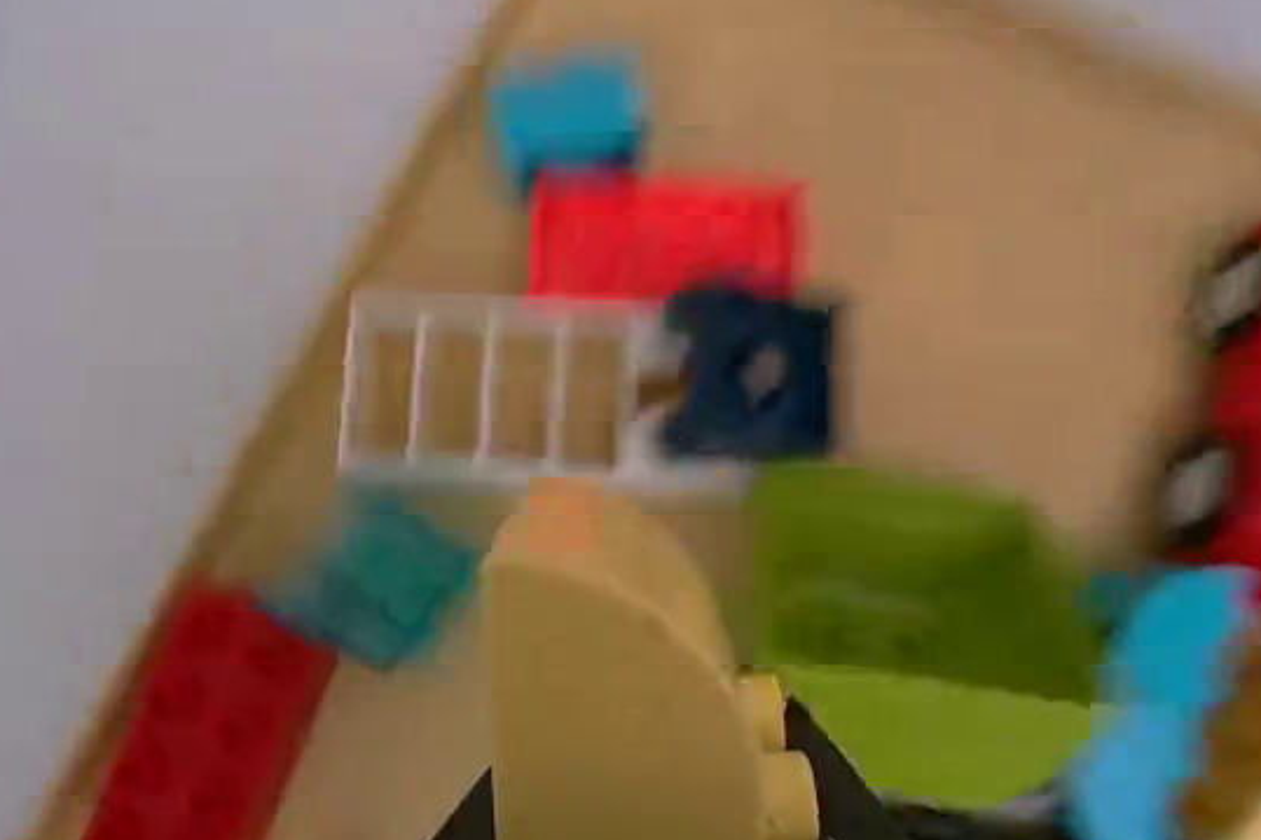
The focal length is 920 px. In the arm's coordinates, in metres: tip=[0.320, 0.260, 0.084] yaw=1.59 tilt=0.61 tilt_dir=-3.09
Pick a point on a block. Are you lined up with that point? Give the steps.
Block: pixel (232, 684)
Where the gripper would land if lowered vertically: (665, 780)
Error right in the picture ~ -0.090 m
Error up in the picture ~ 0.001 m
Picture right, in the arm's axes = (cos(yaw), sin(yaw)) = (cos(1.59), sin(1.59)) = (-0.019, 1.000)
Picture up, in the arm's axes = (-sin(yaw), cos(yaw)) = (-1.000, -0.019)
Move = error right * picture right + error up * picture up = -0.090 * (-0.019, 1.000) + 0.001 * (-1.000, -0.019) = (0.001, -0.090) m
New position = tip + move = (0.320, 0.260) + (0.001, -0.090) = (0.321, 0.170) m
Distance to move = sqrt(0.001**2 + (-0.090)**2) = 0.090 m
Lined up (within 0.02 m)? 0.090 >= 0.02, so no
